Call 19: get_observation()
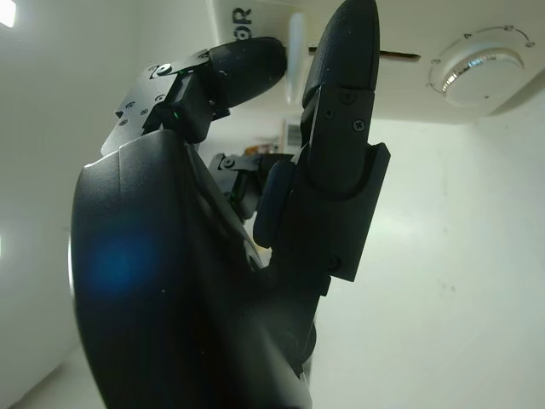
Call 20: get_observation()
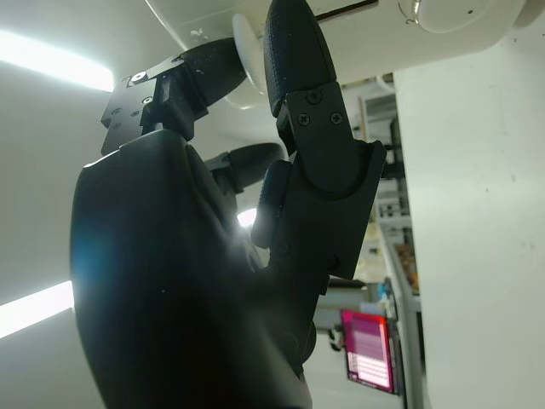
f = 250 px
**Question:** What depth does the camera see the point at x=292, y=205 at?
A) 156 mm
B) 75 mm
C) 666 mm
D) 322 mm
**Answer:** B) 75 mm

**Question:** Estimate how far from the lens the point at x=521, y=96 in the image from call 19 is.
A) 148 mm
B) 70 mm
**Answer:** A) 148 mm

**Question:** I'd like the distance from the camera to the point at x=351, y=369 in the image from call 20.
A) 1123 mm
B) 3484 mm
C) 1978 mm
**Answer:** A) 1123 mm

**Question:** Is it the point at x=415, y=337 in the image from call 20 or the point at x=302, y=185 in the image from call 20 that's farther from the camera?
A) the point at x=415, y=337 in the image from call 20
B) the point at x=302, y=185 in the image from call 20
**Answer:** A) the point at x=415, y=337 in the image from call 20

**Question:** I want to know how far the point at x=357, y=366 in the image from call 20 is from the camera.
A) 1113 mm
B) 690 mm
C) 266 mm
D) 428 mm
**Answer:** A) 1113 mm

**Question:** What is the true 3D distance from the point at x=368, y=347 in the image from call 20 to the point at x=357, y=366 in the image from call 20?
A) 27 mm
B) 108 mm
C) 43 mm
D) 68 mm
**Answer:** B) 108 mm

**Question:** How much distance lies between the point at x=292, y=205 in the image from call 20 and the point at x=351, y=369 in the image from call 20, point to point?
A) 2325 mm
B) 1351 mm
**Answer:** B) 1351 mm

